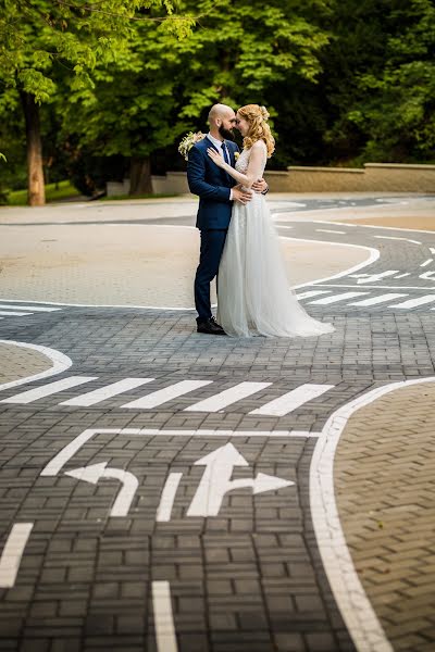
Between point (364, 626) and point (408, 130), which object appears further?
point (408, 130)

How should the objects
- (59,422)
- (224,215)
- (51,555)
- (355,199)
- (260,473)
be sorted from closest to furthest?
(51,555)
(260,473)
(59,422)
(224,215)
(355,199)

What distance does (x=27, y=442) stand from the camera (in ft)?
26.8

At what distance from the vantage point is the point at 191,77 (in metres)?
45.9

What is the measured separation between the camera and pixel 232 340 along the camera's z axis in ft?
41.2

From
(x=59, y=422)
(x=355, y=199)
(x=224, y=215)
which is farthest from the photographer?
(x=355, y=199)

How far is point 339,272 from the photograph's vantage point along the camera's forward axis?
62.4 ft

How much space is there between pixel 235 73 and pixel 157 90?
318 centimetres

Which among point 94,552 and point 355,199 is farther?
point 355,199

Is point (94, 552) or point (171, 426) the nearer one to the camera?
point (94, 552)

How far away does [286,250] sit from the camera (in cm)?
2284

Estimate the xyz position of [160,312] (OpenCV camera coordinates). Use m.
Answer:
(-0.72, -0.17, 14.82)

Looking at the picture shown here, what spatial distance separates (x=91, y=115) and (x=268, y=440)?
129 ft

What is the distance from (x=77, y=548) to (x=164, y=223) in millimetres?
25205

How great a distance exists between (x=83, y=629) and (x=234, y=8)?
4218 cm

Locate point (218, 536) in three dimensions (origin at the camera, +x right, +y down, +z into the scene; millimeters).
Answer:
(3, 1098, 6121)

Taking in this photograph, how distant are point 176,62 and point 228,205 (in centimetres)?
3168

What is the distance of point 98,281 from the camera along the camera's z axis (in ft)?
60.0

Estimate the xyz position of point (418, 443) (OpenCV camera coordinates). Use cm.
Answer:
(136, 80, 795)

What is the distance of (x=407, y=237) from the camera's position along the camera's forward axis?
25.1 meters

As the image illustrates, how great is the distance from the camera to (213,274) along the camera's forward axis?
42.4ft

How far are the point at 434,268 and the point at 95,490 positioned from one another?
13.0m

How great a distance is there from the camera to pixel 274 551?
5.88m
